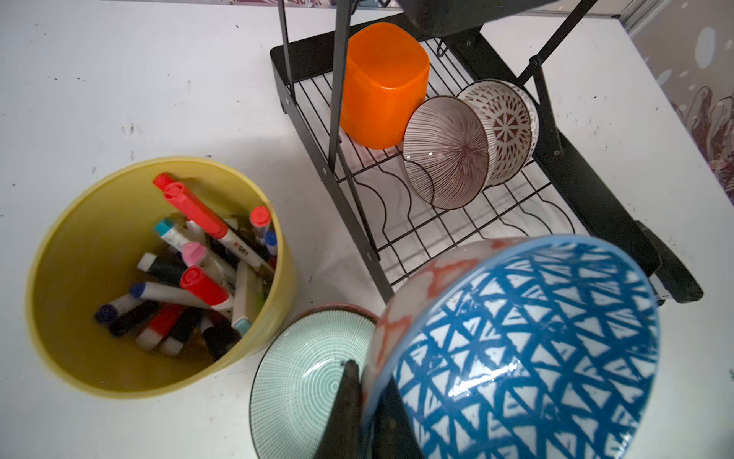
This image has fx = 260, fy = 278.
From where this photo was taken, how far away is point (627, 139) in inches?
In this image, the depth of point (627, 139) is roughly 16.8in.

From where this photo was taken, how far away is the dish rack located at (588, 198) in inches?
In this image, the depth of the dish rack located at (588, 198) is roughly 12.1in.

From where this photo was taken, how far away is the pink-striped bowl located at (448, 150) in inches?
In this image, the depth of the pink-striped bowl located at (448, 150) is roughly 12.2in.

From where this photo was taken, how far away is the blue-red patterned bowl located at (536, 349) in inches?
In this image, the depth of the blue-red patterned bowl located at (536, 349) is roughly 4.9in.

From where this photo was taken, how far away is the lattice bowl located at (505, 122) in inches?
In this image, the depth of the lattice bowl located at (505, 122) is roughly 10.9in.

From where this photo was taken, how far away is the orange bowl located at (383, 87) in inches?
In this image, the depth of the orange bowl located at (383, 87) is roughly 10.3in.

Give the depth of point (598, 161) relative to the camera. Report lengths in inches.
Point (598, 161) has a depth from the camera of 15.9in.

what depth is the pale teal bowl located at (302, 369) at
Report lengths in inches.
The image puts the pale teal bowl located at (302, 369) at a depth of 8.8in.

